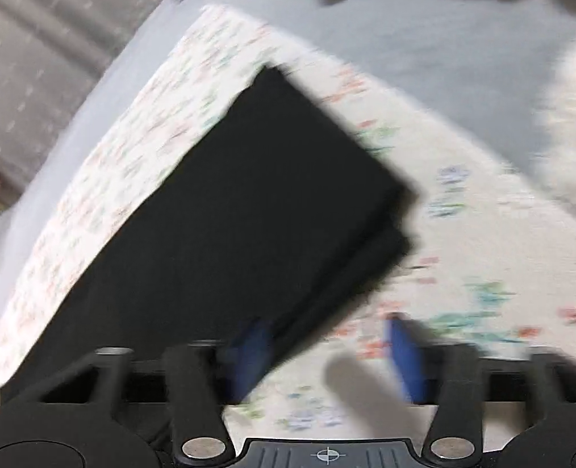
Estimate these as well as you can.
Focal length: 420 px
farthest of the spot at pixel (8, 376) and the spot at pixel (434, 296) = The spot at pixel (8, 376).
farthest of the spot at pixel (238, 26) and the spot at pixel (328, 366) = The spot at pixel (238, 26).
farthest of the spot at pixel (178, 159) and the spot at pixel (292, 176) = The spot at pixel (178, 159).
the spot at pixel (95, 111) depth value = 0.995 m.
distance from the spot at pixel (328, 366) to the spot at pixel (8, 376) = 0.692 m.
